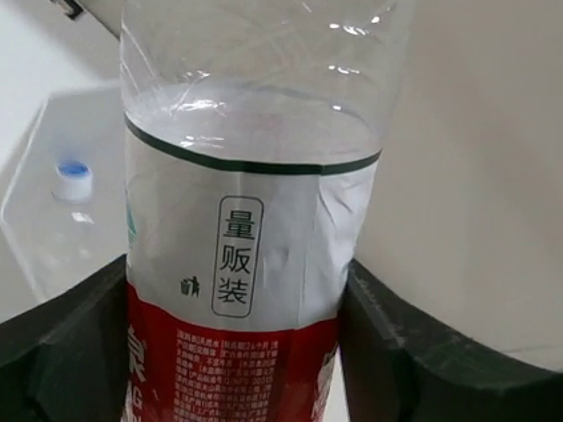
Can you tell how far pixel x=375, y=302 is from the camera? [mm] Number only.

107

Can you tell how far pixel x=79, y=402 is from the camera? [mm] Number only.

96

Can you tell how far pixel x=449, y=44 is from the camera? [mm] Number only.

635

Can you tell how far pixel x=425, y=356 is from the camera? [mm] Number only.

78

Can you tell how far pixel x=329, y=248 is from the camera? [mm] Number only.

113

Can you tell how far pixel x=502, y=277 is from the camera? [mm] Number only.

909

